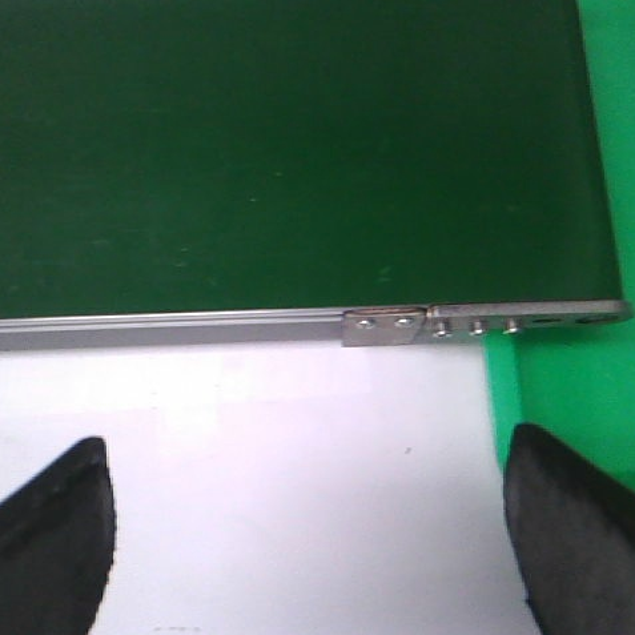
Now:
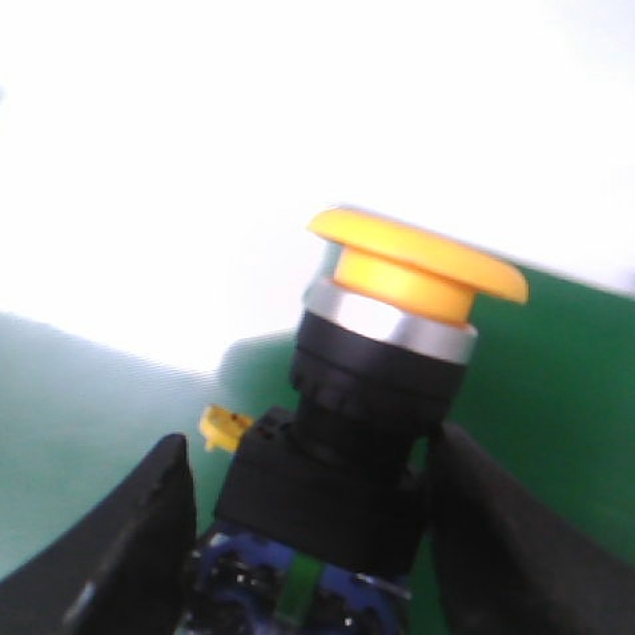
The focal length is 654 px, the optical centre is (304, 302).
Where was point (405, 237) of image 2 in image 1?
out of view
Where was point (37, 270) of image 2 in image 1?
out of view
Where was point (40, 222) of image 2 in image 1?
out of view
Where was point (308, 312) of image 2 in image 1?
out of view
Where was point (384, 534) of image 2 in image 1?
on the gripper
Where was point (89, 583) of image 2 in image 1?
on the gripper
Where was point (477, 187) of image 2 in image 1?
out of view
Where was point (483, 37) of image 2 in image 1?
out of view
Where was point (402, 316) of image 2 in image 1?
out of view
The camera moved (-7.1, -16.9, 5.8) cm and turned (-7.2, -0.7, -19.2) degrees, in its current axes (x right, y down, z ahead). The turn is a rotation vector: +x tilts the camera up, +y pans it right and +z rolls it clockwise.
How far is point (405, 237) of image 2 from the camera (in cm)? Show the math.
Match in image 1: out of view, so can't triangulate
Depth ≈ 10.3 cm
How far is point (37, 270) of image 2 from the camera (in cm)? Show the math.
Match in image 1: out of view, so can't triangulate
Depth ≈ 20.7 cm
